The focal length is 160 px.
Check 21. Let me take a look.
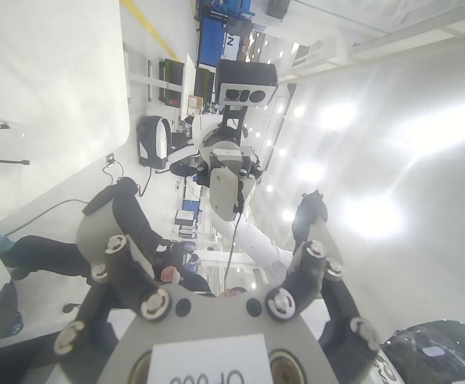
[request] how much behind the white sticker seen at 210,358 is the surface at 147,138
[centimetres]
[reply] 193 cm
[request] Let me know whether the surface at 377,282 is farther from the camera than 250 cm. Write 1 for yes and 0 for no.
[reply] 1
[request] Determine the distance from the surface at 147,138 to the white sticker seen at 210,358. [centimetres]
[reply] 232 cm
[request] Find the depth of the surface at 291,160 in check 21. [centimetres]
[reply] 538 cm
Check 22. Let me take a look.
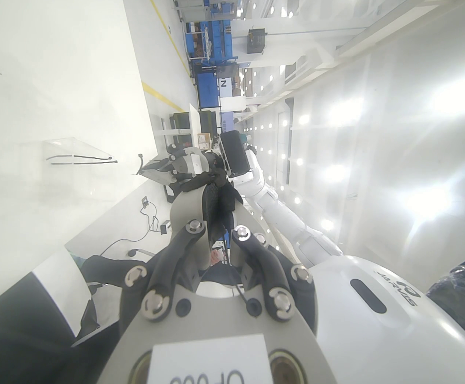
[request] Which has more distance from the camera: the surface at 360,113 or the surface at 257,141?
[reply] the surface at 257,141
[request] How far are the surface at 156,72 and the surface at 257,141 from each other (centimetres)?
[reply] 452 cm
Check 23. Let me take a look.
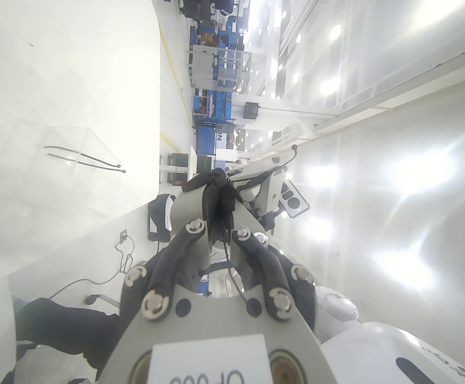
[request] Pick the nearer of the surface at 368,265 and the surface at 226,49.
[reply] the surface at 368,265
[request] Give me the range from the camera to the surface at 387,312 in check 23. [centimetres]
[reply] 356 cm
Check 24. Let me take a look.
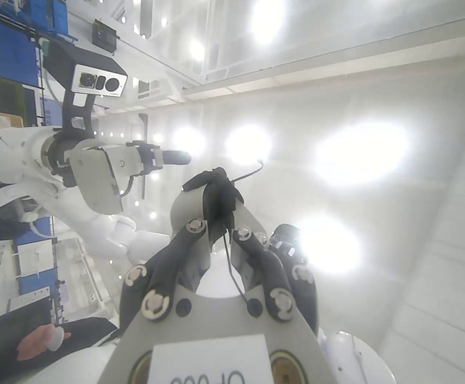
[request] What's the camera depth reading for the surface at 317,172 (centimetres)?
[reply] 482 cm
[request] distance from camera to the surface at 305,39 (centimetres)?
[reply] 402 cm
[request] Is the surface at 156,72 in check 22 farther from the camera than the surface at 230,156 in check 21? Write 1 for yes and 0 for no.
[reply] 1
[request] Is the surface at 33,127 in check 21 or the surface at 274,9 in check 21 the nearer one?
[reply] the surface at 33,127 in check 21
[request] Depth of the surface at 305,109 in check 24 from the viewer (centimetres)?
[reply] 454 cm
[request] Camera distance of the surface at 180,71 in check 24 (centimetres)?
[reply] 529 cm
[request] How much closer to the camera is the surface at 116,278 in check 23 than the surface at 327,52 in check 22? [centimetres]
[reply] 290 cm
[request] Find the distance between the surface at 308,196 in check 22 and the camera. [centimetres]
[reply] 545 cm
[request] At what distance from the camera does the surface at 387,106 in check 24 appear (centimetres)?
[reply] 408 cm
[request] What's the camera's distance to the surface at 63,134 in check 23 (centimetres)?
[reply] 20 cm
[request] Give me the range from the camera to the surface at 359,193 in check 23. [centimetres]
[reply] 424 cm
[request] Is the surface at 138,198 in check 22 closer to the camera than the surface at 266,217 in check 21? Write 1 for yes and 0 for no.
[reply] 1
